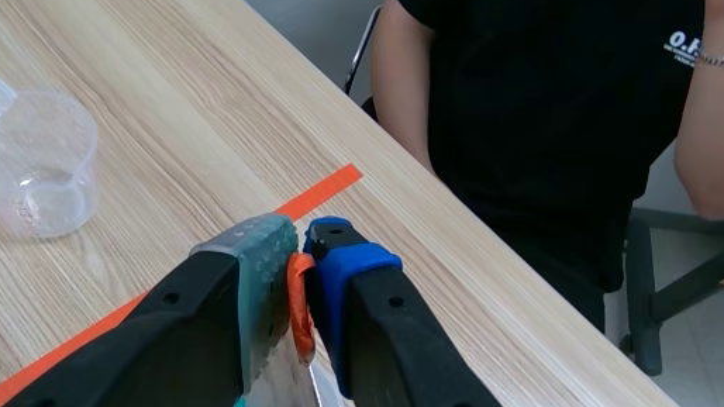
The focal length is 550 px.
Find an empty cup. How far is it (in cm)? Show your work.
Position in the image: (27, 159)
Edge pixels: (23, 92), (23, 237)
Apparent span = 237 − 92 = 145 px
True span ≈ 11.2 cm
Depth = focal length × true span ÷ apparent span = 550 × 11.2 ÷ 145 = 42.5 cm
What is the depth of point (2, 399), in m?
0.38
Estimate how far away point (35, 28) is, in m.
0.56
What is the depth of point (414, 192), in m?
0.56
